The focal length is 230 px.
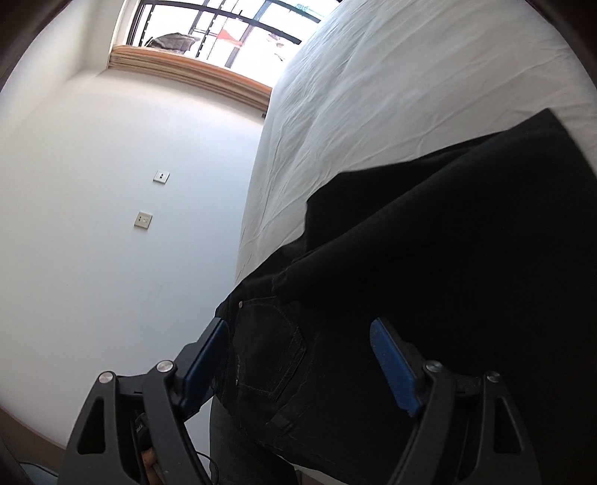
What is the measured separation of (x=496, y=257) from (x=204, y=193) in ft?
4.675

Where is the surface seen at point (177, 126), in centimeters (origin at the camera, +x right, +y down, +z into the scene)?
(-89.6, -96.9, 132.0)

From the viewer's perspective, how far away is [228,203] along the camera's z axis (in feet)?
4.462

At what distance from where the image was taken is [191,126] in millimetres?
1396

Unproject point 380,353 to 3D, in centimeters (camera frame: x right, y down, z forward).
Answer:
(3.7, 4.4, 9.5)

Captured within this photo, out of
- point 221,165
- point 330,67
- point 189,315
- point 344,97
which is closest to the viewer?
point 344,97

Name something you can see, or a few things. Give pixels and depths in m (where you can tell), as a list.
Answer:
- stitched back pocket (268,343)
- barred window (231,25)
- white wall (93,186)
- pants (428,279): 0.108 m

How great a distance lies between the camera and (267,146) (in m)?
0.513

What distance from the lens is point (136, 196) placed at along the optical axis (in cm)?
100.7

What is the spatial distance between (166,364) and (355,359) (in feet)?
0.370

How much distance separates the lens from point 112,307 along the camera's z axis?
0.797m

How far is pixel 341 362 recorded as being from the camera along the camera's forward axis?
0.144 meters

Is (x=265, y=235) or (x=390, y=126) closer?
(x=390, y=126)

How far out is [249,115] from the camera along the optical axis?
1.824 m

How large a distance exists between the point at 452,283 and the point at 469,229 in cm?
2.8

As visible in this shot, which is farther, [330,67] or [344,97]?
[330,67]

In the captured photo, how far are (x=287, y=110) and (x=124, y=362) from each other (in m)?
1.180

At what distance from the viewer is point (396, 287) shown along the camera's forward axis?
0.404 feet
